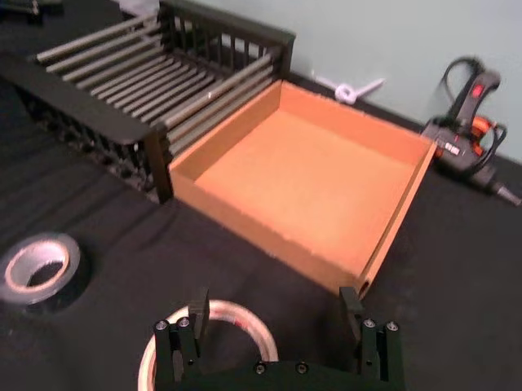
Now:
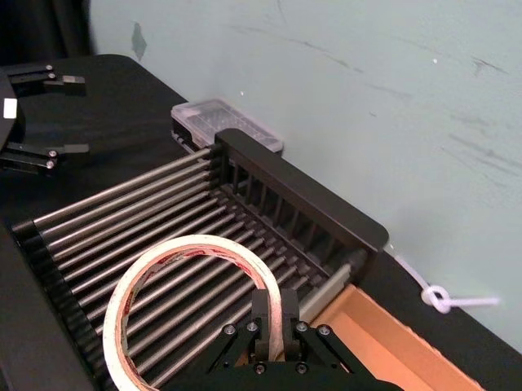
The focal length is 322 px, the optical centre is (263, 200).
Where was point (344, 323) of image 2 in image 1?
[280, 115]
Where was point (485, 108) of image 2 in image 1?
out of view
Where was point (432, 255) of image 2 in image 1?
[339, 64]
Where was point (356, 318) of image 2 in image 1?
[287, 110]
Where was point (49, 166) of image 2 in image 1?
[33, 11]
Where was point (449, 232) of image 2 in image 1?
[345, 38]
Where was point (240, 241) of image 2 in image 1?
[195, 80]
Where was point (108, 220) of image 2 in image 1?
[89, 69]
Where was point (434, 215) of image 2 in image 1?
[333, 28]
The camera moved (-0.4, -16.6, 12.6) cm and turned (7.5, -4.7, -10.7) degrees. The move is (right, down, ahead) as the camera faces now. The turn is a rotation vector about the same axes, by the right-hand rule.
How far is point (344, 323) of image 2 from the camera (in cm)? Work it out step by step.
Same point in image 1: (280, 115)
Lens distortion: small
Corrected for the turn = (280, 115) rotated by (-7.5, 4.7, 10.7) degrees = (317, 165)
Parallax in y = 165 - 323 = -158 px
Pixels from centre = 165 - 200 = -35 px
Depth = (focal length * move down - pixels from centre * move ahead) / parallax = (322 * (-16.6) - (-35) * 12.6) / (-158) = (-5345.2 - (-441)) / (-158) = -4904.2 / (-158) = 31.0 cm
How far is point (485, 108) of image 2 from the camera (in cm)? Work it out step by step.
Same point in image 1: out of view, so can't triangulate
Depth by eye: about 25.3 cm
